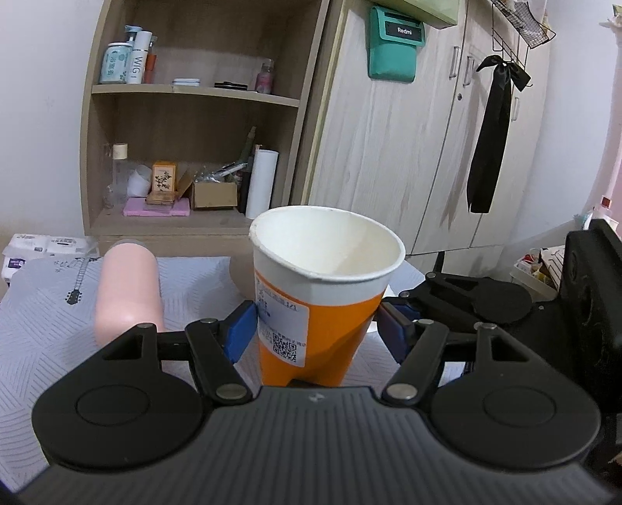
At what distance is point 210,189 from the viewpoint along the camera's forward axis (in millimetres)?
706

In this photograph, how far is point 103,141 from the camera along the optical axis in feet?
1.739

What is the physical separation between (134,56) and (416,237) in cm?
89.3

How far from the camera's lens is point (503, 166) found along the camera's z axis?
3.133 ft

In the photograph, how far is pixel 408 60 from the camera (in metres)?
0.544

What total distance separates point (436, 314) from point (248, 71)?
0.848m

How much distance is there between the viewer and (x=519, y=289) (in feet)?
0.497

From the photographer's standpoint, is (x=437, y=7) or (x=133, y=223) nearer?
(x=437, y=7)

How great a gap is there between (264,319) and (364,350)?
16.5cm

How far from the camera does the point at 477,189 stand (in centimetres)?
73.5

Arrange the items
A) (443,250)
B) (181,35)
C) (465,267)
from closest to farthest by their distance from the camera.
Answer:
1. (181,35)
2. (443,250)
3. (465,267)

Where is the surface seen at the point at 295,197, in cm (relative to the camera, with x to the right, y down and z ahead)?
(-4.5, -9.9, 67.7)

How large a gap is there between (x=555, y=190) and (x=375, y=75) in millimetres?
1067

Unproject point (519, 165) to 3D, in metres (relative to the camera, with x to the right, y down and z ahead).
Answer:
(0.906, -0.328, 1.013)

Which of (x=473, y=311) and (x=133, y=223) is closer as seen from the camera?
(x=473, y=311)

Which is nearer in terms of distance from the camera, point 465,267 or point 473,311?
point 473,311

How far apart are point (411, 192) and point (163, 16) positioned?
2.902 ft

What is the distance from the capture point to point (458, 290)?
17.2cm

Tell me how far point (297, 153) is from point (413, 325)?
1.972 feet

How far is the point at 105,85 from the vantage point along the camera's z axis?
0.402 metres

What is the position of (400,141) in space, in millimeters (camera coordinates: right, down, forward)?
(213, -245, 669)

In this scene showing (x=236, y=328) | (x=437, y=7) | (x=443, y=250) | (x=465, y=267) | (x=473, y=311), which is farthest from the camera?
(x=465, y=267)

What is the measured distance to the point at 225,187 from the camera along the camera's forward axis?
72.5 centimetres
